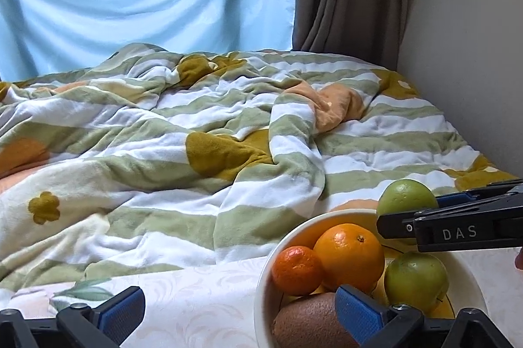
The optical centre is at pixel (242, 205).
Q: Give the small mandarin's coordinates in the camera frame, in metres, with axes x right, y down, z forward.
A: (0.039, 0.037, 0.220)
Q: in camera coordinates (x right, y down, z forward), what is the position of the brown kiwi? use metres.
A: (0.046, 0.073, 0.197)
